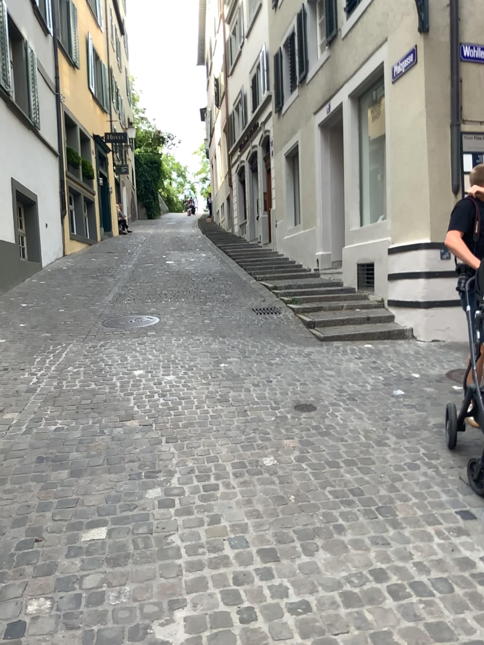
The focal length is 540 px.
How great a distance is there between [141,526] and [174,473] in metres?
0.54

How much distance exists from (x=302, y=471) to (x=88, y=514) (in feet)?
3.91

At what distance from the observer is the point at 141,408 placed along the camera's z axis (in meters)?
4.03

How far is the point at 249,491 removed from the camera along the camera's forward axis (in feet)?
9.37

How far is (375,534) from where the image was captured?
2469 mm

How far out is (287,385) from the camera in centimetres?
455

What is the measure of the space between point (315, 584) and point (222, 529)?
0.55m

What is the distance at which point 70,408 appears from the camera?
4.02 metres

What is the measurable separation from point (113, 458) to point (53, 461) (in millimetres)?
357

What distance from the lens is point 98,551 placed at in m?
2.34

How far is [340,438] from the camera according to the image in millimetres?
3506

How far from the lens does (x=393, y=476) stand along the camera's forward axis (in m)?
3.00

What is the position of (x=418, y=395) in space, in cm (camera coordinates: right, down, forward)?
(141, 64, 425)

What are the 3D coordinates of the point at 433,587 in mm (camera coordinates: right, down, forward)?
(764, 1078, 2123)

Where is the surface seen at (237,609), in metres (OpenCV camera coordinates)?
(-0.01, 1.09, 1.99)

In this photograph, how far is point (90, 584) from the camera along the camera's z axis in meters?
2.14

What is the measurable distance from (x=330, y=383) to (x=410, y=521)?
207 centimetres
